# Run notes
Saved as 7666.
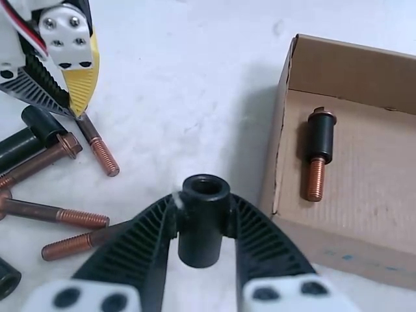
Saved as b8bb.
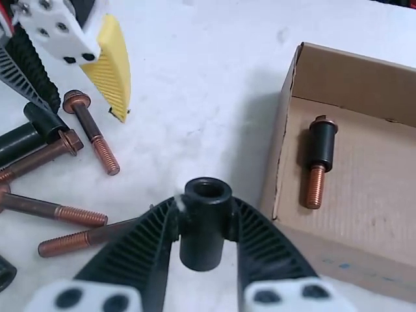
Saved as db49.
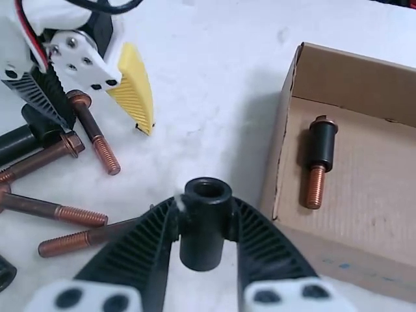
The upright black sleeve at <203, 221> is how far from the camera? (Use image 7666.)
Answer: Approximately 118 mm
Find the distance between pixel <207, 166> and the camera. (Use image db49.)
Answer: Approximately 212 mm
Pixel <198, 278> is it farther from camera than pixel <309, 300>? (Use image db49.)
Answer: Yes
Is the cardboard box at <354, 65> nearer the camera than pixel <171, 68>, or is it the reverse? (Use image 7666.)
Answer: The cardboard box at <354, 65>
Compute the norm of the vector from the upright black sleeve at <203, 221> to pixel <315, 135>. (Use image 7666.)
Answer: Approximately 130 mm
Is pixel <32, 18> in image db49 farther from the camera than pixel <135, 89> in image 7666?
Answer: No
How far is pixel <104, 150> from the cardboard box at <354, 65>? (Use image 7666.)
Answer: Approximately 192 mm
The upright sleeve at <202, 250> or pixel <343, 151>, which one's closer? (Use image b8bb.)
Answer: The upright sleeve at <202, 250>
